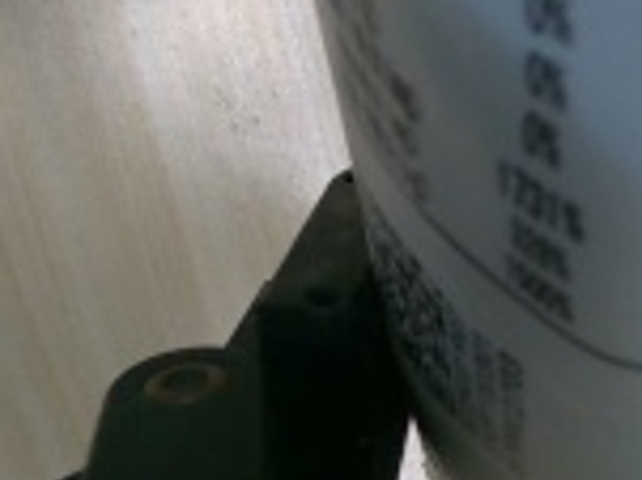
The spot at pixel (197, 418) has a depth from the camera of 69 millimeters.
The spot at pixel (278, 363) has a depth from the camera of 78 millimeters.
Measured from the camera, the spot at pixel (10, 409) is 163 millimeters away.
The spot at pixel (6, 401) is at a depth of 163 millimeters.
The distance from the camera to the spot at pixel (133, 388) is 74 millimeters.
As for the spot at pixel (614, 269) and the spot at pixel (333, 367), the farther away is the spot at pixel (333, 367).
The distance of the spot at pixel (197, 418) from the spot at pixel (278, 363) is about 10 millimeters.
